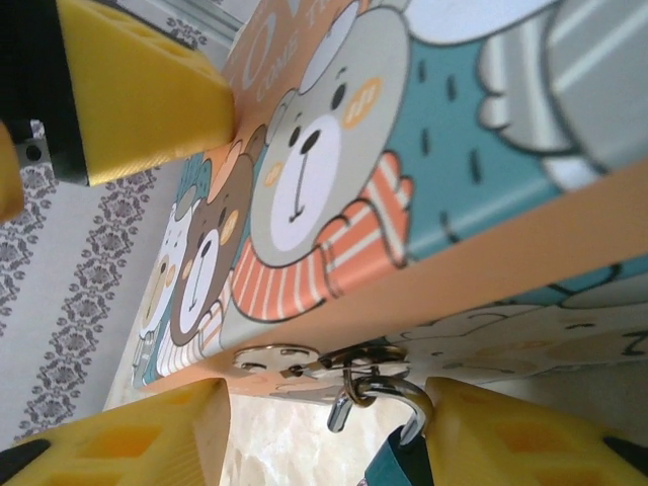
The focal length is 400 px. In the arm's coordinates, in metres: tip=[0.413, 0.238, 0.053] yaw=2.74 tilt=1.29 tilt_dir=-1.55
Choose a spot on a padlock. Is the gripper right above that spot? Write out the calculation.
Padlock: pixel (401, 464)
Where the gripper would land: (326, 397)
Offset right in the picture ~ 0.004 m
Offset up in the picture ~ -0.014 m
Picture right, in the arm's axes = (cos(yaw), sin(yaw)) = (cos(2.74), sin(2.74)) = (-0.920, 0.391)
Picture up, in the arm's axes = (-sin(yaw), cos(yaw)) = (-0.391, -0.920)
Move = offset right * picture right + offset up * picture up = 0.004 * (-0.920, 0.391) + (-0.014) * (-0.391, -0.920) = (0.002, 0.014) m
Target = tip + move = (0.413, 0.238) + (0.002, 0.014) = (0.415, 0.252) m
Distance to move = sqrt(0.002**2 + 0.014**2) = 0.014 m
Lined up (within 0.02 m)? 0.014 < 0.02, so yes
